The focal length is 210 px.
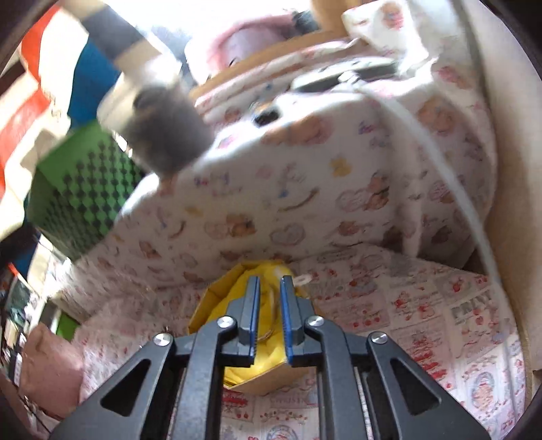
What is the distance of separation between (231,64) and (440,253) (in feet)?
1.353

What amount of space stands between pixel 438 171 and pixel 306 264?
0.554ft

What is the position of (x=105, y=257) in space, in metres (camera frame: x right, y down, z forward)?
(-0.261, 0.046, 0.253)

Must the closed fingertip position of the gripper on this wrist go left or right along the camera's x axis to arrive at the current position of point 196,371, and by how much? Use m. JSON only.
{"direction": "left", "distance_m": 0.024}

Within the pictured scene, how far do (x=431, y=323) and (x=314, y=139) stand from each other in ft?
0.589

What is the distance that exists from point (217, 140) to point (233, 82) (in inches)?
3.60

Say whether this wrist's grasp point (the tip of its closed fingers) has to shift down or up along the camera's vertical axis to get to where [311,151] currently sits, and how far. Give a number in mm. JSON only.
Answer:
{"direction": "up", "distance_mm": 91}

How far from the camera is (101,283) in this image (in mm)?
324

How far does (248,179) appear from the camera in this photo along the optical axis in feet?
0.502

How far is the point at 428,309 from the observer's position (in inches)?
5.31

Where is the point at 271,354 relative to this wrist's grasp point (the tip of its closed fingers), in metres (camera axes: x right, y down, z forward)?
(0.000, 0.059, 0.007)

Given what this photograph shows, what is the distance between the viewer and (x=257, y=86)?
0.196 metres

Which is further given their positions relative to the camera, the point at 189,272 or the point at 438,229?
the point at 189,272

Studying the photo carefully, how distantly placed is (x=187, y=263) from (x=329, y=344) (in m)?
0.220

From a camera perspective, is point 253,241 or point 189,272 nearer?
point 253,241

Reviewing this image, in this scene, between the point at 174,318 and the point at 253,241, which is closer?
the point at 253,241

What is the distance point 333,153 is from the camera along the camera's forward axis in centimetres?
13.8

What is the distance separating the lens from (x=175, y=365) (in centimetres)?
6.0

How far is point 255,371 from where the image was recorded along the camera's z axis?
126 millimetres

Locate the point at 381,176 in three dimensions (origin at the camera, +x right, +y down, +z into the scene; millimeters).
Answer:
(93, -43, 151)

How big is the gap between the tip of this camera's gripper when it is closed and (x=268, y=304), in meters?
0.063

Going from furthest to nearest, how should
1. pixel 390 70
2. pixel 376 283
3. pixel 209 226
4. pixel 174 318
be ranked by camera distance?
pixel 174 318
pixel 209 226
pixel 376 283
pixel 390 70

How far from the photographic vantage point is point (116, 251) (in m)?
0.241

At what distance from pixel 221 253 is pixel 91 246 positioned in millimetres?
187

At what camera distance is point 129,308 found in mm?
311

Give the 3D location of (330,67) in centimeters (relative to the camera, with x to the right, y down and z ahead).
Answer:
(5.9, -15.7, 15.1)

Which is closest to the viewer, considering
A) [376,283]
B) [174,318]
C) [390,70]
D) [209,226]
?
[390,70]
